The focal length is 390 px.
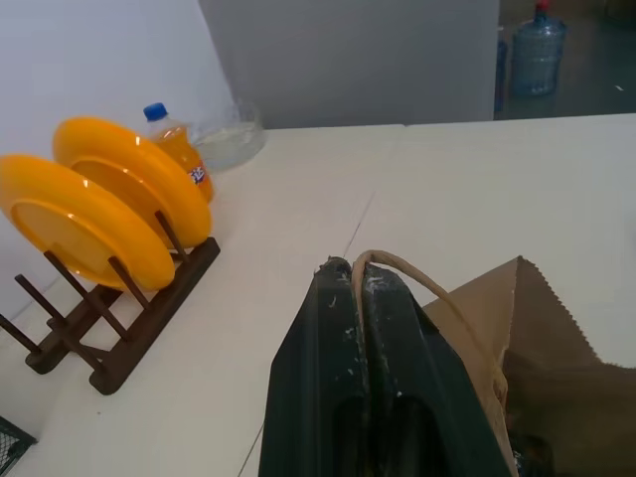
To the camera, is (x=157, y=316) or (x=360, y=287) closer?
(x=360, y=287)

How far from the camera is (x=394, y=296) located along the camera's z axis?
75 millimetres

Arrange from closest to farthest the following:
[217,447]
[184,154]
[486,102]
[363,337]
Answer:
[363,337] < [217,447] < [184,154] < [486,102]

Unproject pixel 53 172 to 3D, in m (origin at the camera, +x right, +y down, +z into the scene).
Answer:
(-0.226, -0.058, 0.331)

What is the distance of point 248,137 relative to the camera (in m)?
0.692

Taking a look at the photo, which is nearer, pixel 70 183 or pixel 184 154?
pixel 70 183

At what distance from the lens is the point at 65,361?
1.403 feet

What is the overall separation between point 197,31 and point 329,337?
0.884m

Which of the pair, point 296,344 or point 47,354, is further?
point 47,354

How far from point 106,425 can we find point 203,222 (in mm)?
225

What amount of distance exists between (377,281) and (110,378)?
37.8 cm

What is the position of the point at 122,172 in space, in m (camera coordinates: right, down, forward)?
(-0.204, -0.071, 0.407)

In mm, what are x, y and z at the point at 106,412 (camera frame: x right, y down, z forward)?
(-199, 163, 365)

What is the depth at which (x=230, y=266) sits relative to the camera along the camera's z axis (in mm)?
480

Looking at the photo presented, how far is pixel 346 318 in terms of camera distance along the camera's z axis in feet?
0.227

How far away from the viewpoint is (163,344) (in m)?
0.411

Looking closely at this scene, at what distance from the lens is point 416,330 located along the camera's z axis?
2.66 inches

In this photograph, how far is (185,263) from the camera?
0.457 metres

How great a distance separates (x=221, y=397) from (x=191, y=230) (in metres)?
0.194

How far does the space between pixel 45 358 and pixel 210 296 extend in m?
0.182

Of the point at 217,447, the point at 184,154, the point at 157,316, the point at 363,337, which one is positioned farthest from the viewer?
the point at 184,154

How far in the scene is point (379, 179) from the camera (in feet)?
1.813

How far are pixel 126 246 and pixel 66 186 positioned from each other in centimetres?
7.5
